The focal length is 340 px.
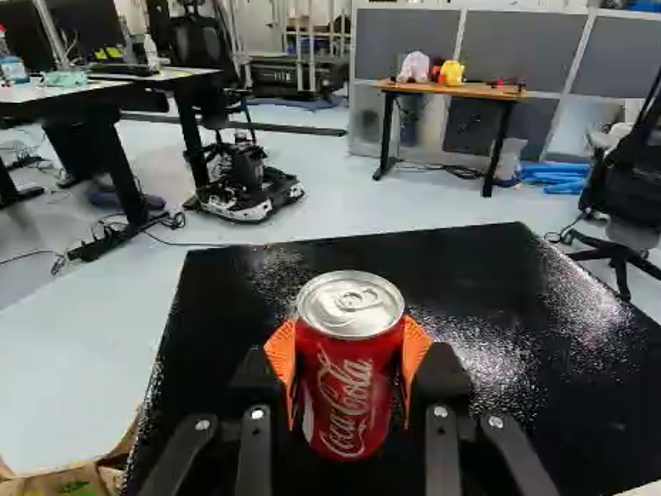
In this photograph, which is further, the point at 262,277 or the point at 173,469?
the point at 262,277

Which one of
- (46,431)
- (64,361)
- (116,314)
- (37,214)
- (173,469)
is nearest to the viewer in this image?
(173,469)

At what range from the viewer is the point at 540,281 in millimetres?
375

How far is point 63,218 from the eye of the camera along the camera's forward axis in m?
2.238

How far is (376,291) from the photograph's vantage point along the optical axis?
18.0cm

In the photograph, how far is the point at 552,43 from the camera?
2482mm

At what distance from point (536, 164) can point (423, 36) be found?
136.6 cm

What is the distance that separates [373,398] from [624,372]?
0.798 ft

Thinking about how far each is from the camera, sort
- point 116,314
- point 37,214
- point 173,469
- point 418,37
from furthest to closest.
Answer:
point 418,37 → point 37,214 → point 116,314 → point 173,469

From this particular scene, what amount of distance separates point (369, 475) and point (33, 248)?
2394 mm

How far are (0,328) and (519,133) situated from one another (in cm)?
350.0

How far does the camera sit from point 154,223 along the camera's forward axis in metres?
2.124

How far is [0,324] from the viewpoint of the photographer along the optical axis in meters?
1.428

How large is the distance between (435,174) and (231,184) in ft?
5.588

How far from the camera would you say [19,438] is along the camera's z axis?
101.1cm

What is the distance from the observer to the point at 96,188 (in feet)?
8.448

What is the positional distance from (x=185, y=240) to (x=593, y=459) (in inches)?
81.12

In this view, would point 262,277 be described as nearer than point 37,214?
Yes

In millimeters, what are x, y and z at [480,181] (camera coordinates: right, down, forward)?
(1266, -550, 2852)

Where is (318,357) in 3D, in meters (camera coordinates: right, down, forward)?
(-0.006, 0.054, 0.164)

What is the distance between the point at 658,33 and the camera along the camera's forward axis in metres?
2.275

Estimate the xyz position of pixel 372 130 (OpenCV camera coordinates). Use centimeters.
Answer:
(39.8, -108.1, 323.9)

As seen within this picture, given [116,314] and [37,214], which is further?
[37,214]
